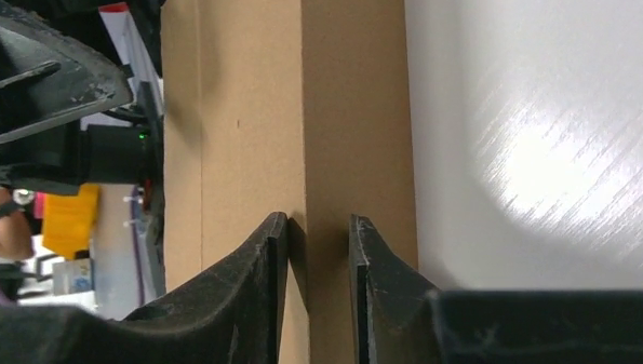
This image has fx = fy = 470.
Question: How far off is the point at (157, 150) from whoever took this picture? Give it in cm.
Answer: approx. 47.4 cm

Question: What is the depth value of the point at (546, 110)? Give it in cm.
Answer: approx. 12.6 cm

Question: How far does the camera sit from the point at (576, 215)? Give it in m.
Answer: approx. 0.118 m

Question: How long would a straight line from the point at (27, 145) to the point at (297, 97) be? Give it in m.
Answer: approx. 0.367 m

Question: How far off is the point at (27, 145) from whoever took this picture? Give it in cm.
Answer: approx. 41.6 cm

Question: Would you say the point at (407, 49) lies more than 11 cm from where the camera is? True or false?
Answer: true

